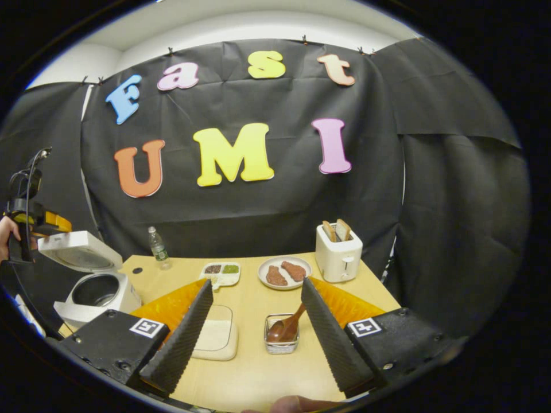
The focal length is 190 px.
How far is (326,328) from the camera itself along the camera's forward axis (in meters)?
0.079

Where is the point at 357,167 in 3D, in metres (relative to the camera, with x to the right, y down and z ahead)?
(0.429, -0.230, 0.879)

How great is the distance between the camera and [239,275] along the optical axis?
2.138ft

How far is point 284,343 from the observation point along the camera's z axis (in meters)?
0.292

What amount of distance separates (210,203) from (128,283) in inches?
21.76

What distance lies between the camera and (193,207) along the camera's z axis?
824 millimetres

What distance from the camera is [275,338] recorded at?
0.305m

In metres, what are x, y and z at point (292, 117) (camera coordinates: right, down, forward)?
(0.095, -0.497, 0.821)

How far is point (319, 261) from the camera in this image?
0.680m

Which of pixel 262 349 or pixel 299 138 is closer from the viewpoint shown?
pixel 262 349

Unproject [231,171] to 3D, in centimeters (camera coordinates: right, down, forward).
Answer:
(-20.1, -18.7, 83.0)

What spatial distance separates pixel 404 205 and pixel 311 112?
78.5 cm

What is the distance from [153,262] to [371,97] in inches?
62.01

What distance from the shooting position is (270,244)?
0.907 meters

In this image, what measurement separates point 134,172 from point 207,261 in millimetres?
643

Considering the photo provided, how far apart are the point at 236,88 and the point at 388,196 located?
1054 millimetres

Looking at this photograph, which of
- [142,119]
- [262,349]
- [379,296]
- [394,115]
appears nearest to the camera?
[262,349]

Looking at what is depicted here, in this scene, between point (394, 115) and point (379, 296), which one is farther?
point (394, 115)

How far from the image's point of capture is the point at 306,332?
0.380 meters

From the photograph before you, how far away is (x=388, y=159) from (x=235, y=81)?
0.954 m

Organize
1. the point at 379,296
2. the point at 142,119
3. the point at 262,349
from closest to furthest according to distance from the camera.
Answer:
the point at 262,349 < the point at 379,296 < the point at 142,119

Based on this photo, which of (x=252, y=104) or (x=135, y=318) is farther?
(x=252, y=104)

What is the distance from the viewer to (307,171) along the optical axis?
0.857m
